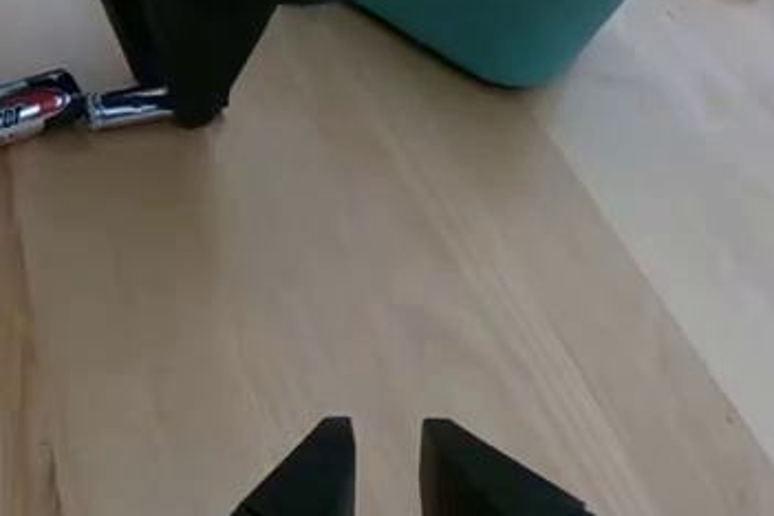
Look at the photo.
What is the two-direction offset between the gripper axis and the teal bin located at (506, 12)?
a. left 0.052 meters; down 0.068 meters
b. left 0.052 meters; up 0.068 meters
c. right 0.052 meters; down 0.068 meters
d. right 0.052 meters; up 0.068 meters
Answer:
d.
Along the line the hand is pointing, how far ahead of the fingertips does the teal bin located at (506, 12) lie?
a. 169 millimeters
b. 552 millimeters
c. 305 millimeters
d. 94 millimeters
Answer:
a.
